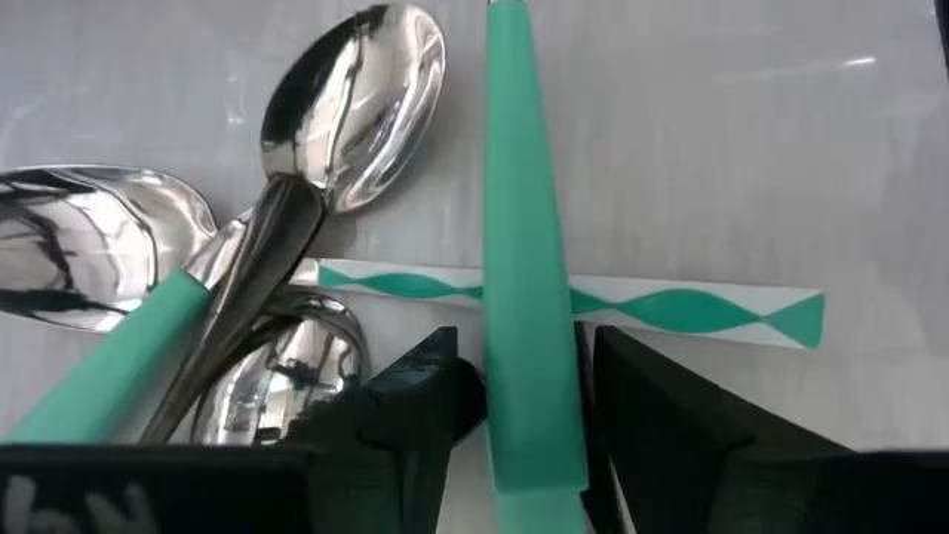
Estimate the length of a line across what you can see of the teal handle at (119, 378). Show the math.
Physical size ~ 1.5 cm
Endpoints: (93, 352), (137, 396)
Size in pixels = sqrt((137 - 93)**2 + (396 - 352)**2) = 62 px
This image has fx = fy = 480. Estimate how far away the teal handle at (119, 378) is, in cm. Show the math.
Depth = focal length * physical size / size in pixels = 480 * 1.5 / 62 = 11.6 cm
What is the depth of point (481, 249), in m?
0.125
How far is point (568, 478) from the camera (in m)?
0.091
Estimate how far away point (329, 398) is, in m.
0.114
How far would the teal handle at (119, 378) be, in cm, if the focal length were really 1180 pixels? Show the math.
Depth = focal length * physical size / size in pixels = 1180 * 1.5 / 62 = 28.5 cm
